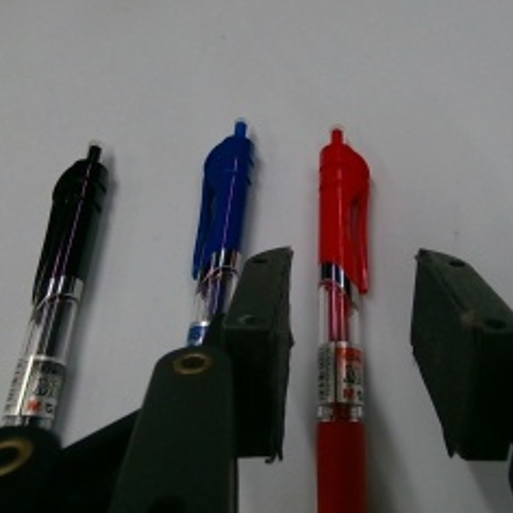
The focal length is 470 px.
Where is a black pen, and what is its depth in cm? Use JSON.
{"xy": [33, 398], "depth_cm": 11.9}
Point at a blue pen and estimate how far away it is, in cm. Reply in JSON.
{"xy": [227, 166], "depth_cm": 15.2}
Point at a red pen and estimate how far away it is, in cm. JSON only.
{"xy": [342, 168], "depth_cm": 15.0}
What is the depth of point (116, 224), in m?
0.15
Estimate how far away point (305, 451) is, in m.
0.12
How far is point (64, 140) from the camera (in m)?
0.17
